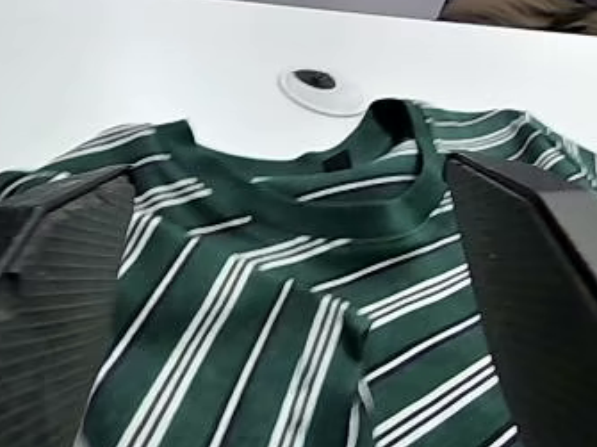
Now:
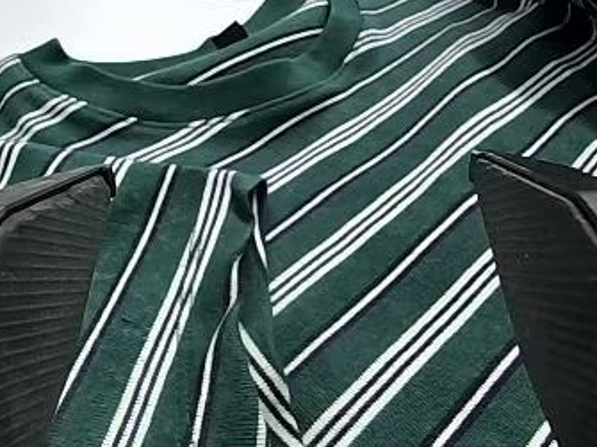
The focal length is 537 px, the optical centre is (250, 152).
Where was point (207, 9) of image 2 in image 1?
[301, 120]
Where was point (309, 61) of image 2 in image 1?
[402, 207]
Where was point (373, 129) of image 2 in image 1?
[456, 292]
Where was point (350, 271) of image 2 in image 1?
[444, 438]
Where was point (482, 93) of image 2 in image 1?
hidden
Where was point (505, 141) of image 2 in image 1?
hidden
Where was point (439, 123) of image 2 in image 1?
hidden
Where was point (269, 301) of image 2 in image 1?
out of view
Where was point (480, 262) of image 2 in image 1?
out of view
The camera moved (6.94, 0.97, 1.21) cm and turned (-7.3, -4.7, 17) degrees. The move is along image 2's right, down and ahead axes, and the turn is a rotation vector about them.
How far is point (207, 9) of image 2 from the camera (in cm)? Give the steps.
Match in image 1: (301, 120)
Lens distortion: small
Without the rotation = (301, 120) rotated by (7.3, 4.7, -17) degrees = (324, 30)
Parallax in x = 324 - 207 = 117 px
Pixels from centre = 324 - 250 = 74 px
Depth = (focal length * move right - pixels from centre * move ahead) / parallax = (537 * 6.94 - 74 * 1.21) / 117 = (3726.78 - 89.54) / 117 = 3637.24 / 117 = 31.1 cm
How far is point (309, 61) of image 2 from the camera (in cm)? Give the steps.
Match in image 1: (402, 207)
Lens distortion: small
Without the rotation = (402, 207) rotated by (7.3, 4.7, -17) degrees = (450, 85)
Parallax in x = 450 - 309 = 141 px
Pixels from centre = 450 - 250 = 200 px
Depth = (focal length * move right - pixels from centre * move ahead) / parallax = (537 * 6.94 - 200 * 1.21) / 141 = (3726.78 - 242) / 141 = 3484.78 / 141 = 24.7 cm
